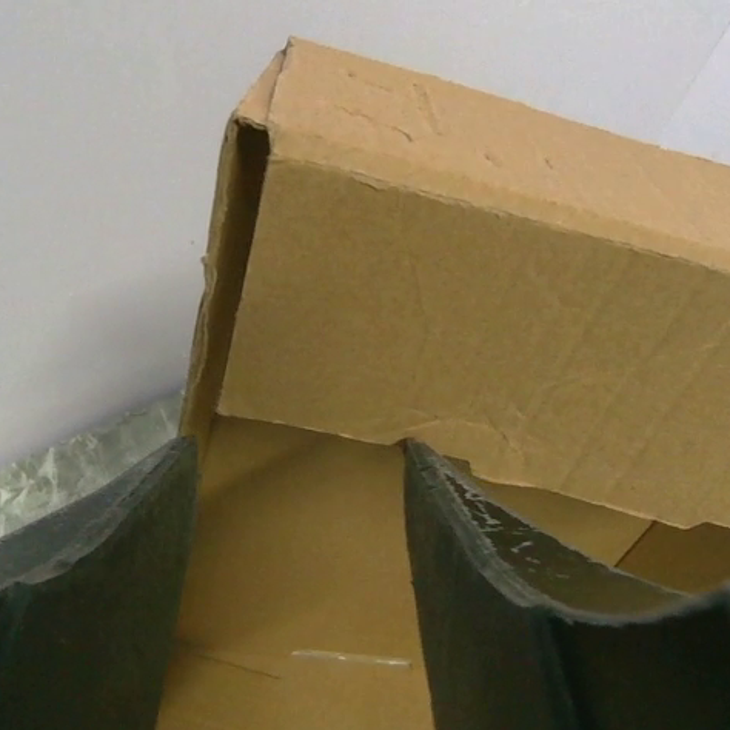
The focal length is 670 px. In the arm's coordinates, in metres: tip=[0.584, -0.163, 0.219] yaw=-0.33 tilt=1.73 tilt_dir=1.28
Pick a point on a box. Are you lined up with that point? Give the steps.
Box: at (661, 331)
Where the gripper would land if lowered vertically: (299, 451)
Gap right in the picture ≈ 0.063 m
Gap up in the picture ≈ 0.005 m
Picture right, in the arm's axes = (cos(yaw), sin(yaw)) = (cos(-0.33), sin(-0.33)) = (0.946, -0.324)
Picture up, in the arm's axes = (-sin(yaw), cos(yaw)) = (0.324, 0.946)
Move = gap right · picture right + gap up · picture up = 0.063 · (0.946, -0.324) + 0.005 · (0.324, 0.946) = (0.061, -0.016) m
New position = tip + move = (0.584, -0.163) + (0.061, -0.016) = (0.645, -0.179) m
Length of the move = √(0.061² + (-0.016)²) = 0.063 m
Lined up (within 0.02 m)? 0.063 ≥ 0.02, so no
